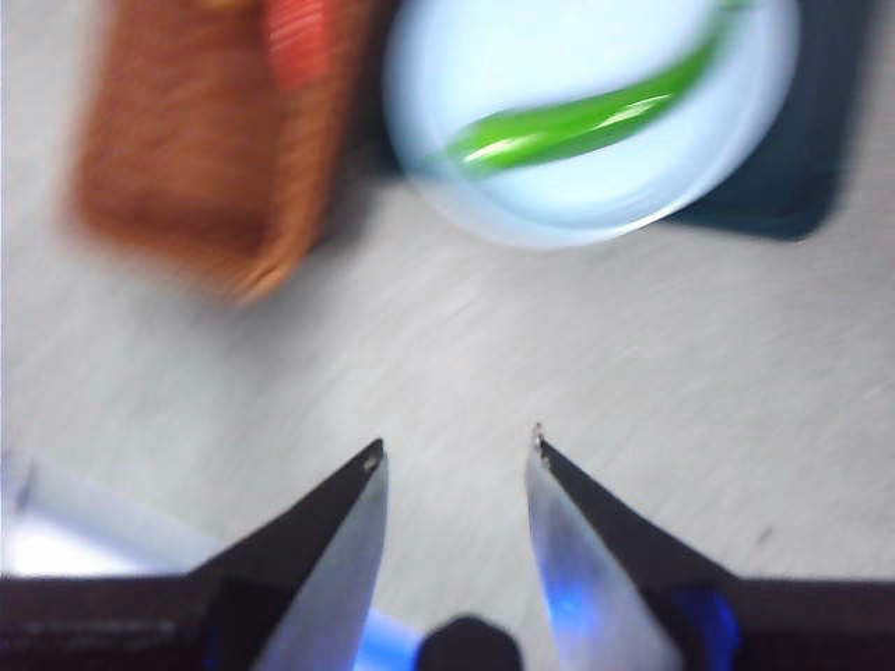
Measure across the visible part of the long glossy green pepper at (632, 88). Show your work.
True span ≈ 14.6 cm
Opposite edges: (467, 171), (723, 44)
Apparent span = √((723 − 467)² + (171 − 44)²) = 286 px
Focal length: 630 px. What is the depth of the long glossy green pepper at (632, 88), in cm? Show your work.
Distance from the camera = focal length × true span / apparent span = 630 × 14.6 / 286 = 32.2 cm
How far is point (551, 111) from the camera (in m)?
0.332
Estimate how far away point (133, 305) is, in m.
0.481
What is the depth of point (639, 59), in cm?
34.2
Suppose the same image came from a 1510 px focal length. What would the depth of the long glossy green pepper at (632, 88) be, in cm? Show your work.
Distance from the camera = focal length × true span / apparent span = 1510 × 14.6 / 286 = 77.1 cm
